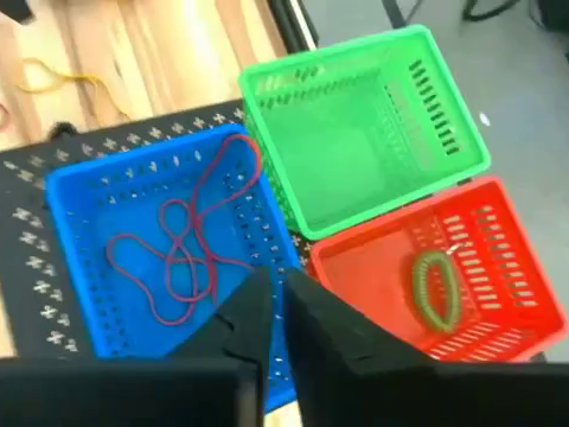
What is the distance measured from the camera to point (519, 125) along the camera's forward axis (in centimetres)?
176.8

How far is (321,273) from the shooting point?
21.9 cm

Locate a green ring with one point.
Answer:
(430, 288)

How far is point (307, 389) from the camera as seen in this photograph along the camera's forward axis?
8.3 cm

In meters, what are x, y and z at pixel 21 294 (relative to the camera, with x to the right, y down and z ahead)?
(-0.159, 0.049, 0.216)

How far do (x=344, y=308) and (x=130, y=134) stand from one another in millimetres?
228

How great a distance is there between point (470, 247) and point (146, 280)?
0.237 metres

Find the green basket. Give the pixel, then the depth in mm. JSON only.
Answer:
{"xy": [363, 123], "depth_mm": 320}

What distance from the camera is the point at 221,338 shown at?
6.4cm

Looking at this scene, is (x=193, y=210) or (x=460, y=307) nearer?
(x=193, y=210)

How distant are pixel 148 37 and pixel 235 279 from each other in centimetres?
32.1

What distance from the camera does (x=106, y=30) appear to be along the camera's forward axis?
409mm

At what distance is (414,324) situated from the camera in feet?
0.958

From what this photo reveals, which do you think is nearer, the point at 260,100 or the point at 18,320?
the point at 18,320

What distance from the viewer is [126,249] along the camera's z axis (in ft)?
0.782

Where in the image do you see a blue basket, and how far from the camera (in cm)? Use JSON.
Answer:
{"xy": [157, 239], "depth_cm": 24.5}

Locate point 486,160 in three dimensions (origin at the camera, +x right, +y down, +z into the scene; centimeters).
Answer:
(13.6, -3.6, 27.4)

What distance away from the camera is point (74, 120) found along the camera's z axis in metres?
0.377

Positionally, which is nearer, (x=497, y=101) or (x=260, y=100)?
(x=260, y=100)

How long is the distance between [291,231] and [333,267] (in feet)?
0.161
